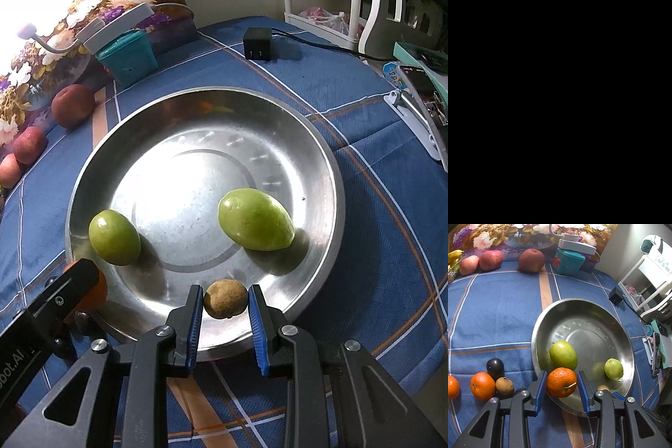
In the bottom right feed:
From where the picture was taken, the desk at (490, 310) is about 172 millimeters away.
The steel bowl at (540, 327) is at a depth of 159 millimeters.
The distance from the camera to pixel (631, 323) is 329 millimeters.
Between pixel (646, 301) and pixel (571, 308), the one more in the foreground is pixel (571, 308).
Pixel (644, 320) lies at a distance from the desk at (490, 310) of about 591 millimeters.
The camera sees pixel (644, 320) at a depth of 393 millimeters.
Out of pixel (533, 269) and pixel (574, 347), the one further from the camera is pixel (533, 269).
